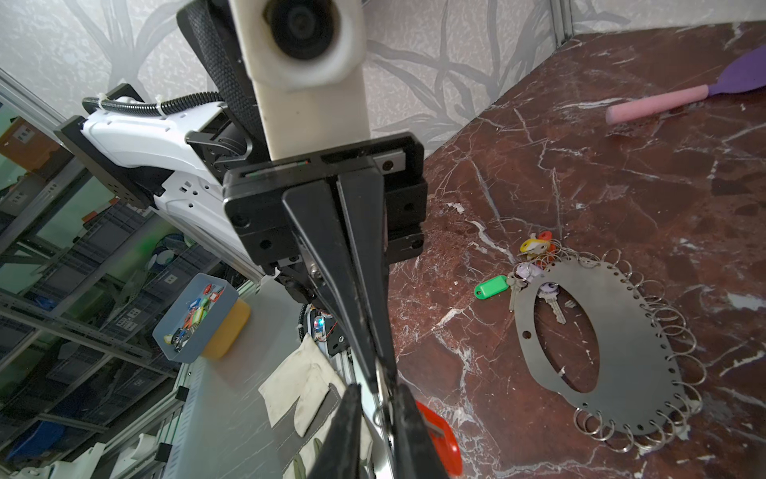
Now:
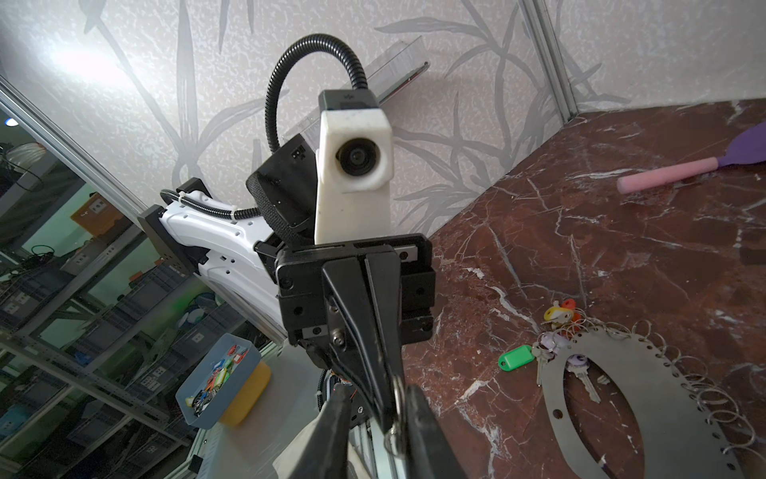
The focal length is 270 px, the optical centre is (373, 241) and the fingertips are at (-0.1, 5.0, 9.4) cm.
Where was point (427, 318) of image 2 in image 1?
[416, 236]
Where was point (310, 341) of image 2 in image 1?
[289, 277]
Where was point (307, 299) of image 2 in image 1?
[273, 233]
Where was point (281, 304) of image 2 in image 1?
[243, 241]
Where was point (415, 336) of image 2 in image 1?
[404, 255]
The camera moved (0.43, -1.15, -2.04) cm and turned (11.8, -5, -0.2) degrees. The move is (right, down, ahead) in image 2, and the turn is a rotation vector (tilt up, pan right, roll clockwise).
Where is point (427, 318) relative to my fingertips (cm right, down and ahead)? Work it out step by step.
Match in image 1: (416, 236)
Lens distortion: small, but non-square pixels can throw off triangulation
Estimated depth ≈ 18.5 cm
Right of the camera ≈ 3.7 cm
Down from the camera ≈ 5.0 cm
From the fingertips = (right, down, depth) − fingertips = (3.7, 5.0, 18.5) − (-0.1, 5.0, 9.4) = (3.8, 0.0, 9.1) cm
If I closed now, would that point be between the fingertips? no
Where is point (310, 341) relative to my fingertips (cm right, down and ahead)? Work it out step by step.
Match in image 1: (289, 277)
Lens distortion: small, but non-square pixels can throw off triangulation
Estimated depth ≈ 18.1 cm
Right of the camera ≈ -4.2 cm
Down from the camera ≈ 6.3 cm
From the fingertips = (right, down, depth) − fingertips = (-4.2, 6.3, 18.1) − (-0.1, 5.0, 9.4) = (-4.1, 1.3, 8.7) cm
If I closed now, would that point be between the fingertips? no
